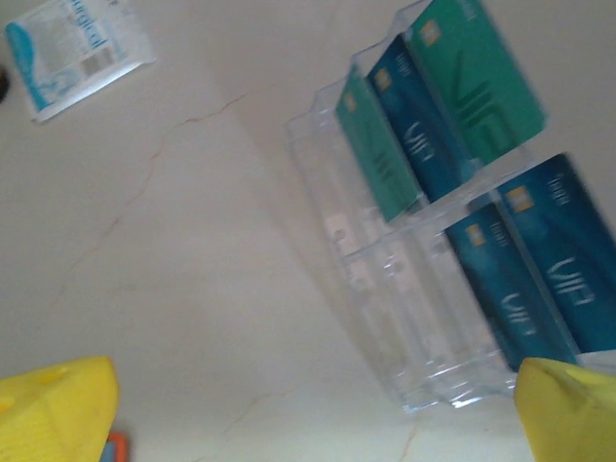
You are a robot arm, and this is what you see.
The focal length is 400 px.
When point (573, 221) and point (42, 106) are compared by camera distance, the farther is point (42, 106).
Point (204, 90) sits 313mm from the camera.
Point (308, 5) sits 317mm from the camera.
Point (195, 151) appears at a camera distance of 305mm.
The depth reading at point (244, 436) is 268mm.
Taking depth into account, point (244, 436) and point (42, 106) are 296mm apart.
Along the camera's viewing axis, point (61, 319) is 293mm out.
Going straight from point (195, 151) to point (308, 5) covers 146mm.
